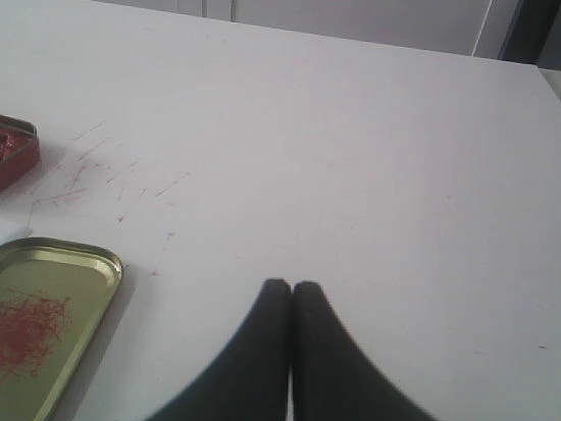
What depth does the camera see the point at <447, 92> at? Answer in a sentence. The point at <447, 92> has a depth from the camera of 0.543 metres.
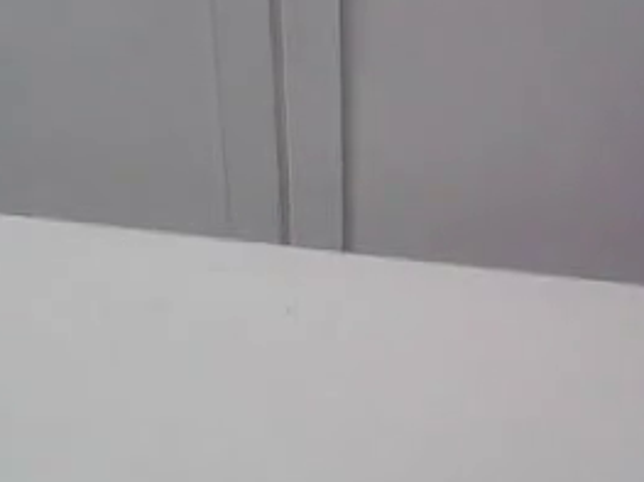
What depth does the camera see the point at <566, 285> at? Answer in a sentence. The point at <566, 285> has a depth from the camera of 0.679 metres.
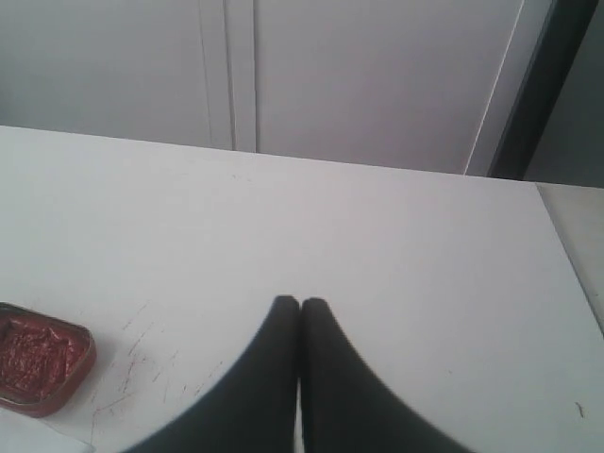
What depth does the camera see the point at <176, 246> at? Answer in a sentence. The point at <176, 246> has a depth from the camera of 0.541 metres.
